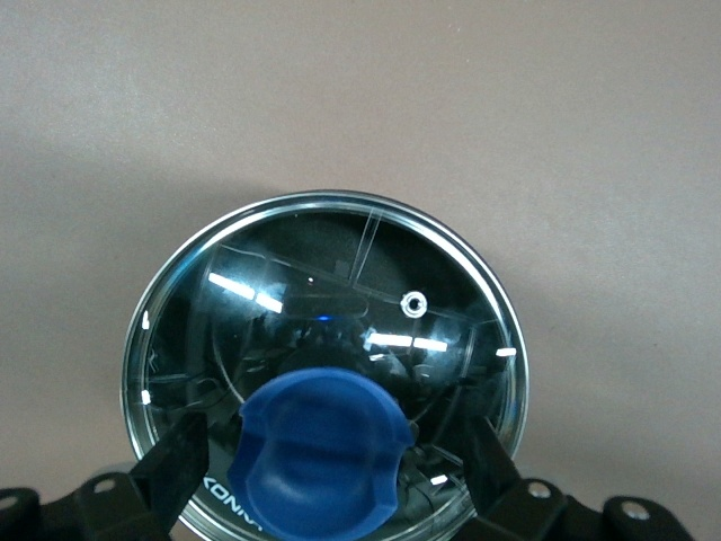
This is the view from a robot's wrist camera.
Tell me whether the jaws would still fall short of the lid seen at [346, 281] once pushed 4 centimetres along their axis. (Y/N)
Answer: Y
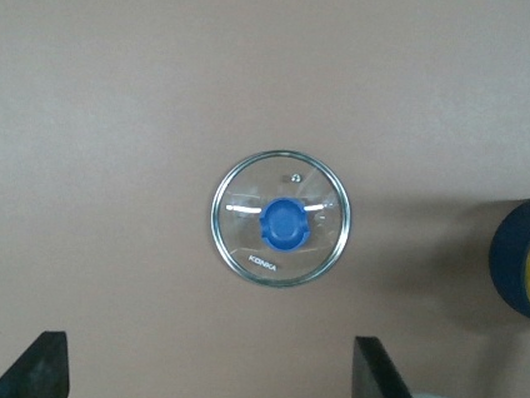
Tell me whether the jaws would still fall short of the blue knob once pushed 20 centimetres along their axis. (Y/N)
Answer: Y
